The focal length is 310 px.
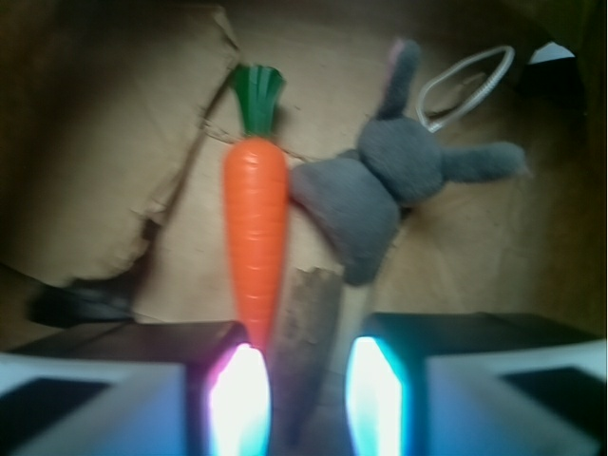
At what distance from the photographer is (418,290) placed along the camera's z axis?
137 millimetres

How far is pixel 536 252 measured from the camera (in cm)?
13.2

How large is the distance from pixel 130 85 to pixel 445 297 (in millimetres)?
184

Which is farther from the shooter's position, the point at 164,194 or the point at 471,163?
the point at 164,194

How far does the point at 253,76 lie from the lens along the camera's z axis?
135 millimetres

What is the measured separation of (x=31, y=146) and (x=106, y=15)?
8.3 centimetres

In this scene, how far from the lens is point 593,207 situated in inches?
4.61

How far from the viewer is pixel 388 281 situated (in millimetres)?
137

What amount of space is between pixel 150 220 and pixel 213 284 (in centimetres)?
4.0

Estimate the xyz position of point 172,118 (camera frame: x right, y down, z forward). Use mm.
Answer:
(-57, -56, 152)

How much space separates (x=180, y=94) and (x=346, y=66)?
3.33 inches

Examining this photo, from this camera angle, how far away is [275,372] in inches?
4.89

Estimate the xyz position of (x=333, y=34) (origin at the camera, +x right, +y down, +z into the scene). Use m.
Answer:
(0.023, -0.101, 0.155)

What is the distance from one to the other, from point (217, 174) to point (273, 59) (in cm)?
6.7

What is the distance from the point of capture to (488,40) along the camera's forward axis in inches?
5.50

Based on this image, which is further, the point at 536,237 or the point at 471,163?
the point at 536,237

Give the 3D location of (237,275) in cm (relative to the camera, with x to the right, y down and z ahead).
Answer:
(-2.1, 1.8, 12.8)

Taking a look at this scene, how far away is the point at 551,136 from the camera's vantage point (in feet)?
0.438

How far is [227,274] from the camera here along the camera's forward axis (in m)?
0.144

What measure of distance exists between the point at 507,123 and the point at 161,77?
0.561ft
